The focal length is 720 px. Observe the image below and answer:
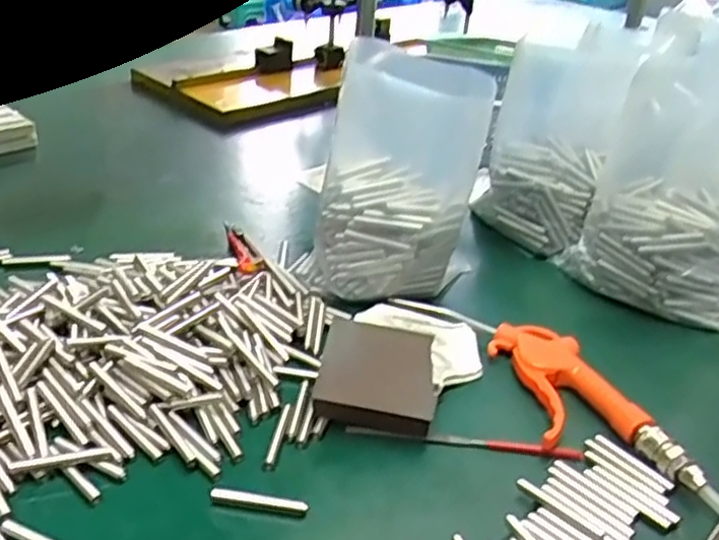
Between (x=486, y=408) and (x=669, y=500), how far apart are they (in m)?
0.144

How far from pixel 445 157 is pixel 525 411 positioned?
23.1 centimetres

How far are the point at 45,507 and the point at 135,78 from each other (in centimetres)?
93.2

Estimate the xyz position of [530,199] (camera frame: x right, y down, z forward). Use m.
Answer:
(0.175, -0.072, 0.735)

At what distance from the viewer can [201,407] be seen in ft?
1.647

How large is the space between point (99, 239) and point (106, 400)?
11.05 inches

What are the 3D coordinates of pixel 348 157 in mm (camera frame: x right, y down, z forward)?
(-10, -103, 661)

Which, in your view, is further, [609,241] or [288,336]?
[609,241]

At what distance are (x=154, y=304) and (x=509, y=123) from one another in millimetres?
411

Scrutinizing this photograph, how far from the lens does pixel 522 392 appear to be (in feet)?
1.812

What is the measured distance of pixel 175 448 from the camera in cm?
46.9

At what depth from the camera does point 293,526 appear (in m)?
0.432

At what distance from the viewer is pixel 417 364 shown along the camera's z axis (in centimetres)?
50.1

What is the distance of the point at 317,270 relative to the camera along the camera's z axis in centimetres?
66.0

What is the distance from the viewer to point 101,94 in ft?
3.987

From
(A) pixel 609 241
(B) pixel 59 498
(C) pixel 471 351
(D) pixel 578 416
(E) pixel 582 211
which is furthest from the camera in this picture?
(E) pixel 582 211

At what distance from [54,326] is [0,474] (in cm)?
12.7

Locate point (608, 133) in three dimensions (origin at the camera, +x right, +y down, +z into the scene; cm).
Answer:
(24.4, -13.4, 70.6)

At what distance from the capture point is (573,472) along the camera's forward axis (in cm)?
47.4

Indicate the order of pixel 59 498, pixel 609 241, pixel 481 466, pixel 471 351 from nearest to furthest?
pixel 59 498, pixel 481 466, pixel 471 351, pixel 609 241

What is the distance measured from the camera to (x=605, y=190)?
69.9cm

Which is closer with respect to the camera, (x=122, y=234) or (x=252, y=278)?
(x=252, y=278)

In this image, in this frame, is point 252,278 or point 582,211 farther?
point 582,211
